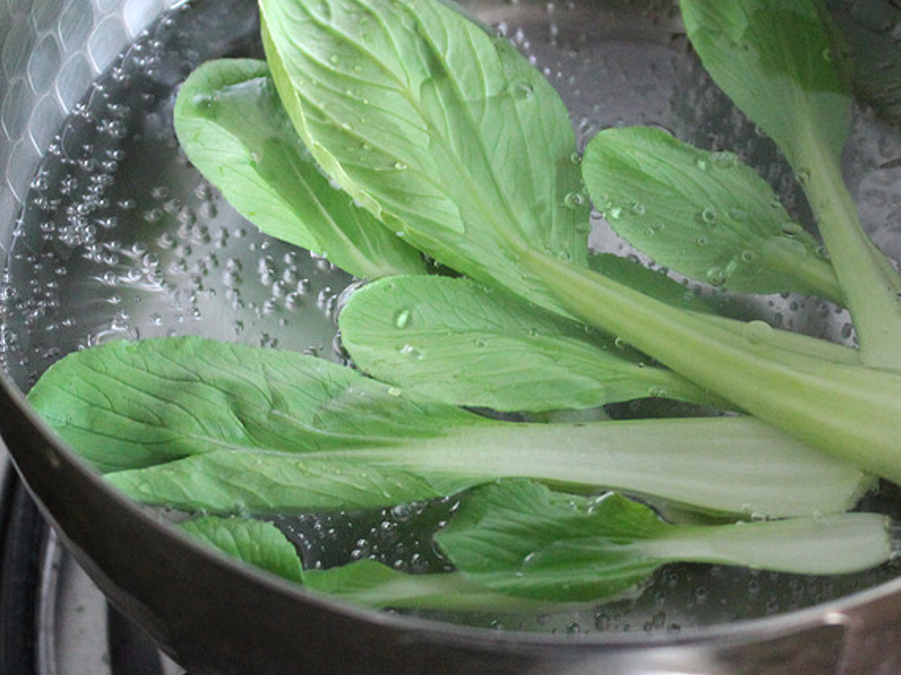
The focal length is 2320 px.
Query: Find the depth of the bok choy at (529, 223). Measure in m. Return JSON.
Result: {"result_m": 0.345}
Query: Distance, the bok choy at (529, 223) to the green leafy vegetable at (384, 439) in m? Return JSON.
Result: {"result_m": 0.044}
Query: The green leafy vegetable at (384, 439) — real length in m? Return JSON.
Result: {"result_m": 0.116}
